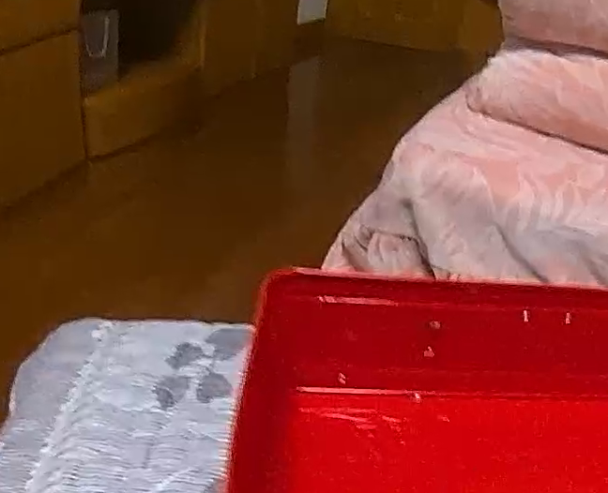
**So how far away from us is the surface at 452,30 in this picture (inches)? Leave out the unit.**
134.5

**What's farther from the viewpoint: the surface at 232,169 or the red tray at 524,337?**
surface at 232,169

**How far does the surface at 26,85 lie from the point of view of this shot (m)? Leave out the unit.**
1.393

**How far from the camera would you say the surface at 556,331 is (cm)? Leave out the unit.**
24.1

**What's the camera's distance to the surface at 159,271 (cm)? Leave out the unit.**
127.4

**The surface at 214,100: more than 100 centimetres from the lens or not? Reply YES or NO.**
YES.

